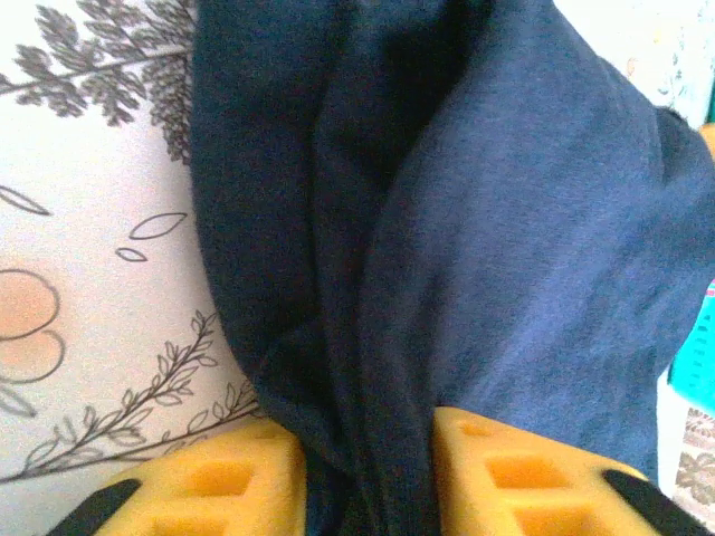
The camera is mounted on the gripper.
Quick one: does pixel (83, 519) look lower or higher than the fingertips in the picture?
lower
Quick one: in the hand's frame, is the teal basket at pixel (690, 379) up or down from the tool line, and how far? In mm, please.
down: 181
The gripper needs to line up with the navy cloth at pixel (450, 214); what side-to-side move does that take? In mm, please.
right: 16
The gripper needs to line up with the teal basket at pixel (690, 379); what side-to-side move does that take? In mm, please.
right: 287
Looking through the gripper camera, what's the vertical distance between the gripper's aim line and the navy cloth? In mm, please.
up: 44
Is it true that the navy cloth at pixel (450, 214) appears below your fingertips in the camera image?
no
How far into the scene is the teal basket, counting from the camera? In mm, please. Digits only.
378
